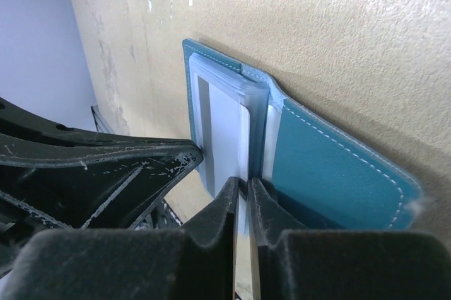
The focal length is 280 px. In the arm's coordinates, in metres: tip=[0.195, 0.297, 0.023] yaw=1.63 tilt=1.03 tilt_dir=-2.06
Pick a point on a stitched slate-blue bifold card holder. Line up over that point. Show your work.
Stitched slate-blue bifold card holder: at (262, 138)
Where the gripper would land: (262, 174)
Offset right in the picture ≈ 0.012 m
Offset up in the picture ≈ 0.027 m
Picture right, in the arm's axes = (cos(yaw), sin(yaw)) = (cos(1.63), sin(1.63)) = (-0.059, 0.998)
Picture up, in the arm's axes = (-sin(yaw), cos(yaw)) = (-0.998, -0.059)
Move = offset right · picture right + offset up · picture up = 0.012 · (-0.059, 0.998) + 0.027 · (-0.998, -0.059) = (-0.028, 0.010) m
New position = tip + move = (0.195, 0.297) + (-0.028, 0.010) = (0.167, 0.307) m
Distance to move = √((-0.028)² + 0.010²) = 0.030 m
Lined up to begin with (within 0.02 m)? 0.030 ≥ 0.02, so no
